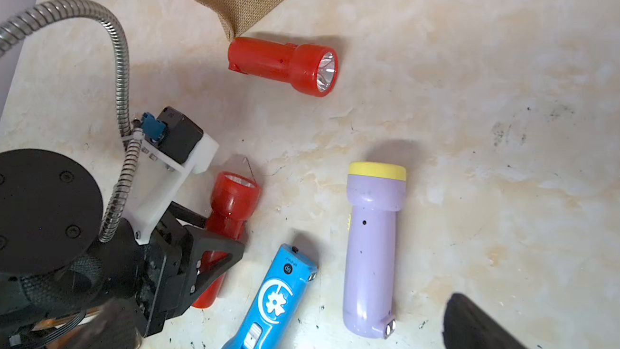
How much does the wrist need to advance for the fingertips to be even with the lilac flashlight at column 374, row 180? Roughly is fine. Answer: 14 centimeters
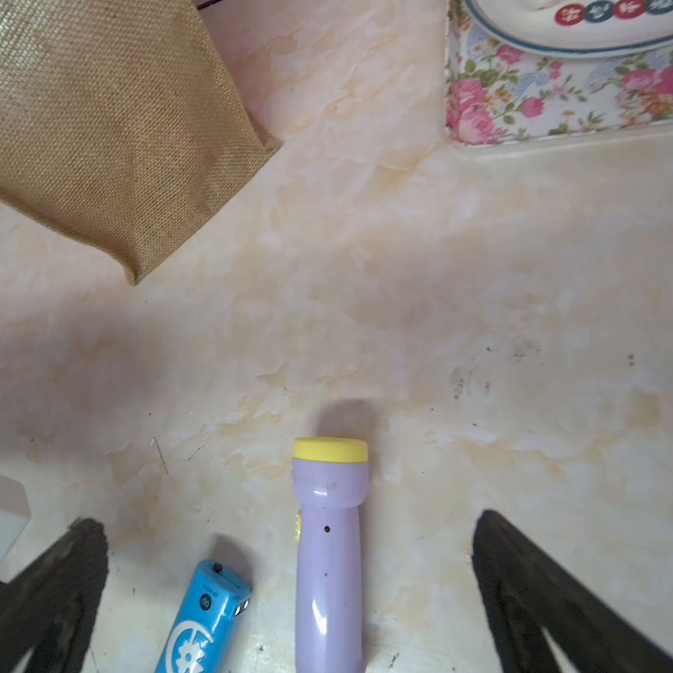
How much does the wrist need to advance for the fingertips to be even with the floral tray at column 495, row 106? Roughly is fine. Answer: 25 centimeters
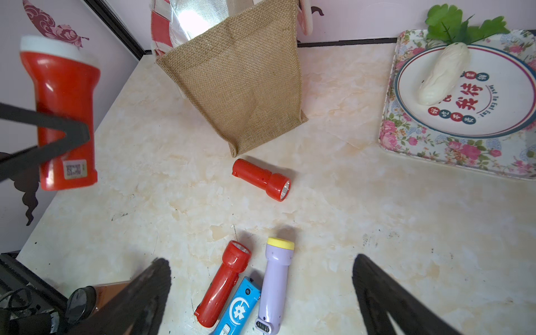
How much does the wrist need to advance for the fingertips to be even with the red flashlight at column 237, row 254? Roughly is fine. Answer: 15 centimeters
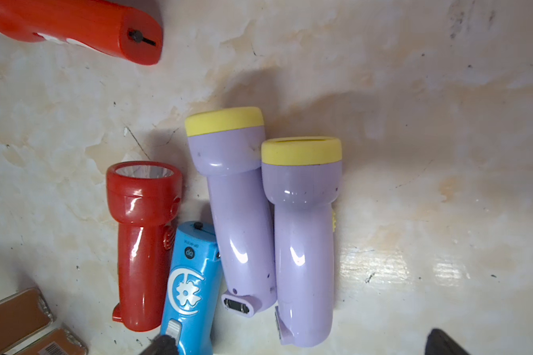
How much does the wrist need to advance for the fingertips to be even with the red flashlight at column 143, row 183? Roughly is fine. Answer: 9 centimeters
